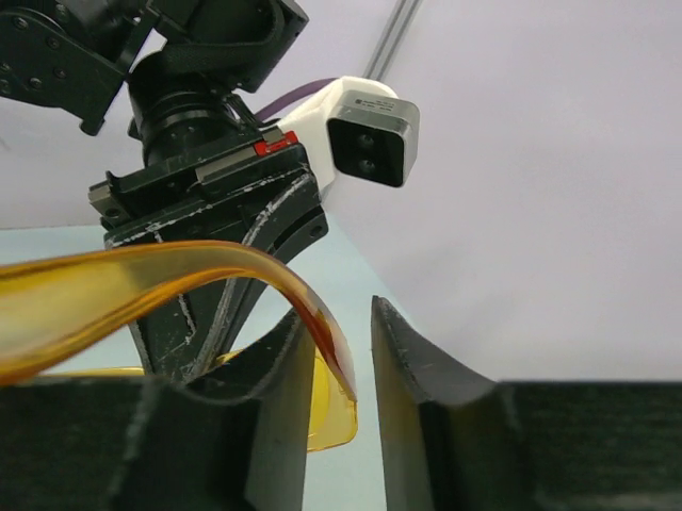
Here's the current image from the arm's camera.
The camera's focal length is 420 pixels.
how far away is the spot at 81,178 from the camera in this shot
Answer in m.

0.682 m

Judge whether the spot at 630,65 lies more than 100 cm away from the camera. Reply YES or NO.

NO

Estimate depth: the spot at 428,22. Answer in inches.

30.0 in

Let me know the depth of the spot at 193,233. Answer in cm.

19.7 cm

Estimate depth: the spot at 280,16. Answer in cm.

22.2 cm

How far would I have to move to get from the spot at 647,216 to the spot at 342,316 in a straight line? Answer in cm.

49.7 cm

